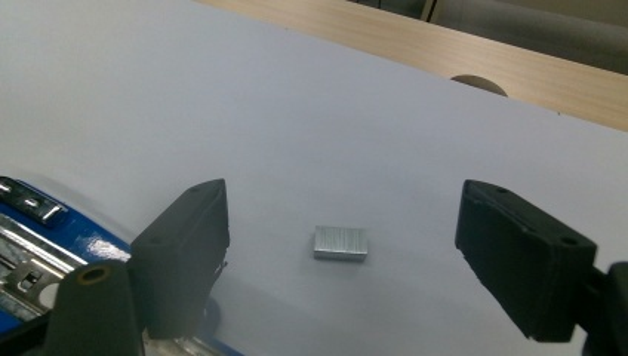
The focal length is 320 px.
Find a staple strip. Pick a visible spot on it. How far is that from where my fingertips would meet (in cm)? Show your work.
Where the fingertips would meet: at (338, 202), depth ≈ 11.2 cm
Staple strip: at (339, 242), depth ≈ 14.6 cm
Forward = object depth - fingertip depth = 14.6 - 11.2 = 3.4 cm
Right of the fingertips ≈ 0.3 cm
Down from the fingertips ≈ 2.1 cm
Distance = √(forward² + right² + down²) = √(3.4² + 0.3² + 2.1²) = 4.0 cm
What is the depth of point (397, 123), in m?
0.20
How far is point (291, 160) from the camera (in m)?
0.18
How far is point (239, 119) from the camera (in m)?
0.19
